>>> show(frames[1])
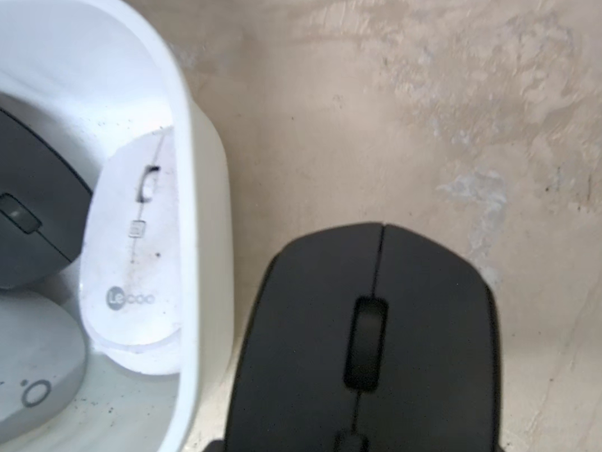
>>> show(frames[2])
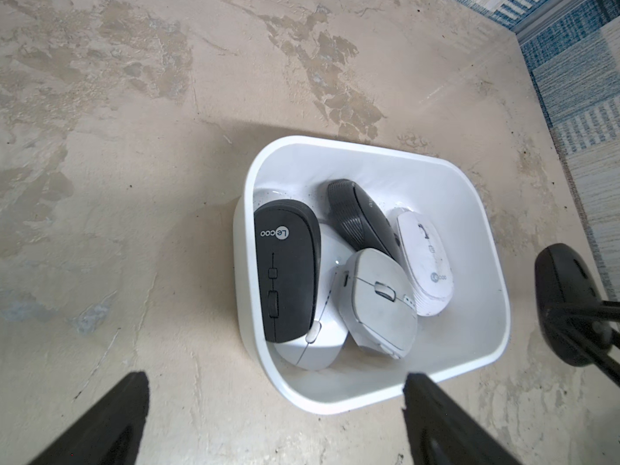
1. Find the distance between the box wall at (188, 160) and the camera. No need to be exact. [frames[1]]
About 0.13 metres.
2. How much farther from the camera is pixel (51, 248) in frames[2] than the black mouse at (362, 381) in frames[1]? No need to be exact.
0.08 metres.
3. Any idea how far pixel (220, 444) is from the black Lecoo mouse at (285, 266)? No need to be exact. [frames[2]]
About 0.12 metres.
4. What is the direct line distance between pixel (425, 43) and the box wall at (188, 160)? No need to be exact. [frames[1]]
About 0.13 metres.
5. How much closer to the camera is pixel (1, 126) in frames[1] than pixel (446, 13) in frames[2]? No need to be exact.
0.33 metres.
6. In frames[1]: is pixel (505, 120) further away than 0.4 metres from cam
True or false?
False.
